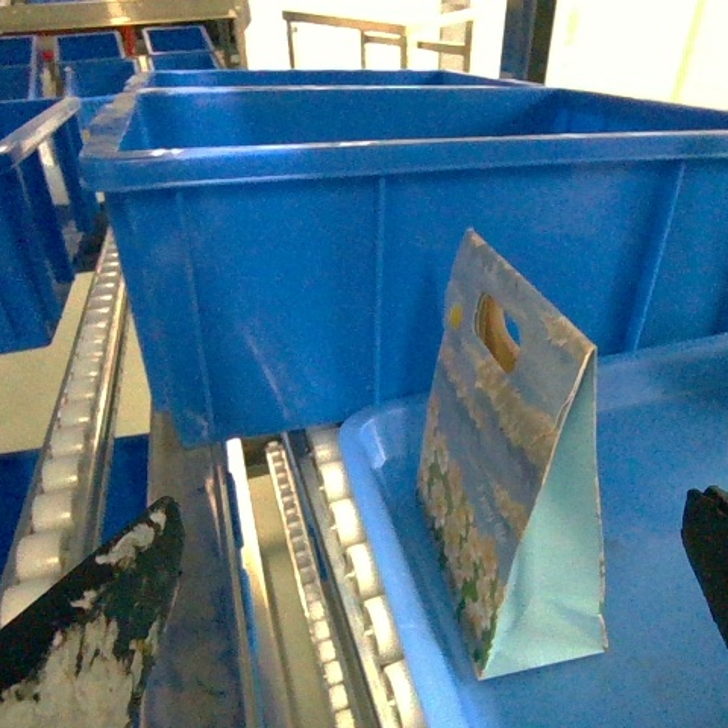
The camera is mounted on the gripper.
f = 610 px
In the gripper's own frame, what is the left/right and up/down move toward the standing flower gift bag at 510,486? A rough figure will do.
right by 37 mm, down by 79 mm
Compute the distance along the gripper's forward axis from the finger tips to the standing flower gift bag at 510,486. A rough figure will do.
98 mm
